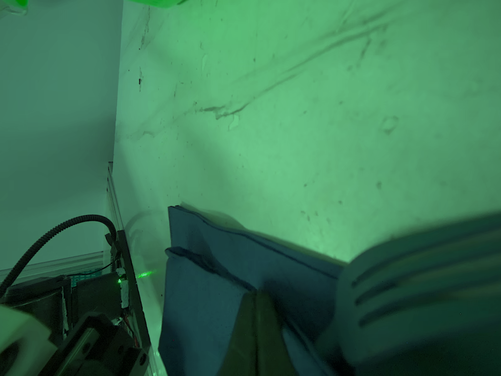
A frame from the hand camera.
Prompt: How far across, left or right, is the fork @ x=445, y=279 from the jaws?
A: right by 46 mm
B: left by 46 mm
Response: A

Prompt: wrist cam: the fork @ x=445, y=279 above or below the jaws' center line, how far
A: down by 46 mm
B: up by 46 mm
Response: B

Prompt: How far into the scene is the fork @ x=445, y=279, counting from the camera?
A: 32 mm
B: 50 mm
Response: B

